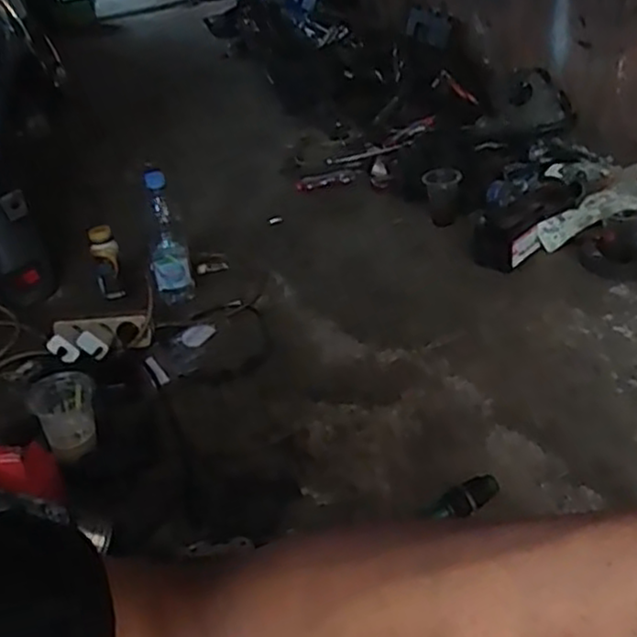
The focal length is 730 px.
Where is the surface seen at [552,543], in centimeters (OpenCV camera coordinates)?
(7.6, 7.3, 24.2)

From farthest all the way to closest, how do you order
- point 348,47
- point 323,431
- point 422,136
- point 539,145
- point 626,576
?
point 348,47
point 422,136
point 539,145
point 323,431
point 626,576

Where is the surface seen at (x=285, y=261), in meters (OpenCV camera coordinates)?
(-0.063, -0.108, 1.382)

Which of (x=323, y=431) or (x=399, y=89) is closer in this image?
(x=323, y=431)

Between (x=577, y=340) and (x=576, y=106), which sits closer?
(x=577, y=340)

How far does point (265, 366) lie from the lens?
1147 millimetres

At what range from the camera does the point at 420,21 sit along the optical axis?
2046mm

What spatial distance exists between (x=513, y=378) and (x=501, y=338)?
67 mm

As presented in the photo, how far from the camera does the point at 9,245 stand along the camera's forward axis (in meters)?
1.360

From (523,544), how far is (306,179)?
147.7cm

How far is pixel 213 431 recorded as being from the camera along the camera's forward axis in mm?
1051

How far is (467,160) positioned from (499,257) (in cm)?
40.0

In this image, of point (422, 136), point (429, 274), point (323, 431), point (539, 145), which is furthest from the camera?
point (422, 136)

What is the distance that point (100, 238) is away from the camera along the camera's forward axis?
1.290 m

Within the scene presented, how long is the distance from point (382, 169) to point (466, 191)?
9.16 inches

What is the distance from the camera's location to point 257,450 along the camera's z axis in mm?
1017

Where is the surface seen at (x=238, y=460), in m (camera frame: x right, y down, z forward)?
(-0.111, 0.197, 1.016)

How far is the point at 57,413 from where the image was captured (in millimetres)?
964

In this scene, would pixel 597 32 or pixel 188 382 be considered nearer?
pixel 188 382

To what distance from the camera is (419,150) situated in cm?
159.7

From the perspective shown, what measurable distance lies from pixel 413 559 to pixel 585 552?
0.209 feet

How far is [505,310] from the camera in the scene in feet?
3.771

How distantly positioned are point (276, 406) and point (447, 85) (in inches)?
43.37
